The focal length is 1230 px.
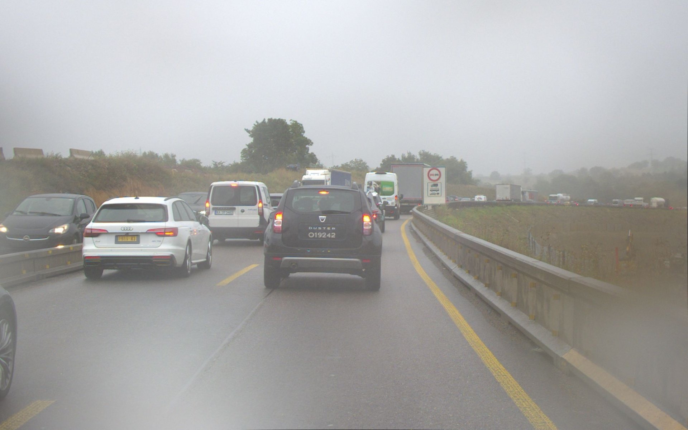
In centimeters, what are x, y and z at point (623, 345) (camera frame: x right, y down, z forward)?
(197, 94, 860)

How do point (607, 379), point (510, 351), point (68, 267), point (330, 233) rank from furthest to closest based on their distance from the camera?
point (68, 267) > point (330, 233) > point (510, 351) > point (607, 379)

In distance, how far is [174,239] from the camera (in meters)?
20.3

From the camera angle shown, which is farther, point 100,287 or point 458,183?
point 458,183

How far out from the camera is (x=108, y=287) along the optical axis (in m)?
20.1

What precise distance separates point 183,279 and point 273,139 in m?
3.44

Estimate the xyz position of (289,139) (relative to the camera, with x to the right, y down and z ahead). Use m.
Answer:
(-0.77, -1.04, 18.11)

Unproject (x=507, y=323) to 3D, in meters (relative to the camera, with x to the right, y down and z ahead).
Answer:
(1.97, 1.32, 14.57)

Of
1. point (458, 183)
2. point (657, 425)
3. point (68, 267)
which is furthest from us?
point (458, 183)

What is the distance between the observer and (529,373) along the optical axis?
10639 millimetres

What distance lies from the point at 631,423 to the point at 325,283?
1018cm

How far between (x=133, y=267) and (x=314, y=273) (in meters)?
3.68

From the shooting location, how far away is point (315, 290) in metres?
18.1

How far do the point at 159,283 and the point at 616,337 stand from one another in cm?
1226

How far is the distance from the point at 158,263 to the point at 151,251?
0.24 metres

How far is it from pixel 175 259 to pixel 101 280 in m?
1.25

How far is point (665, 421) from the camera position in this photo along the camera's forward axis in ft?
24.3

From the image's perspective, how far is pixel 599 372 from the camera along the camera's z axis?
9.43m

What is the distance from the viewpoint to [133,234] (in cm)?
2018

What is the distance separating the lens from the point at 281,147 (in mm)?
18079

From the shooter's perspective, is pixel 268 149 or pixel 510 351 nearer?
pixel 510 351

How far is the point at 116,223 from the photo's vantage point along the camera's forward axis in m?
20.3

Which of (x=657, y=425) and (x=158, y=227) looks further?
(x=158, y=227)
